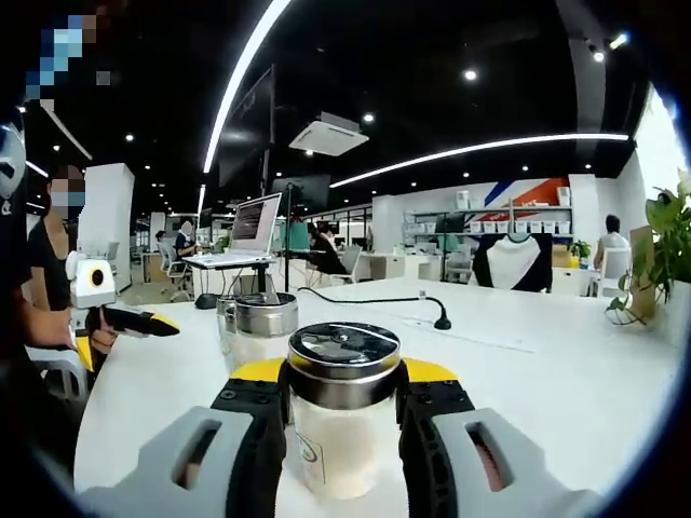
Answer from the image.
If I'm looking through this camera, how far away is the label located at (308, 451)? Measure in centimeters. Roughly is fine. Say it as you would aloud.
eight centimetres
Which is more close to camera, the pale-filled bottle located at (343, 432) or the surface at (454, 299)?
the pale-filled bottle located at (343, 432)
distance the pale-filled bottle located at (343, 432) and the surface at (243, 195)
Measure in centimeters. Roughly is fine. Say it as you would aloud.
six hundred forty-two centimetres
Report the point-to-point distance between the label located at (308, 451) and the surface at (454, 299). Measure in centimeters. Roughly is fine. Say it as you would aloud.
seventy centimetres
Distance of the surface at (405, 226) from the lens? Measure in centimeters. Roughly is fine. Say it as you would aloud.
five hundred sixty-six centimetres
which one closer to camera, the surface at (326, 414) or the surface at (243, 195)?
the surface at (326, 414)
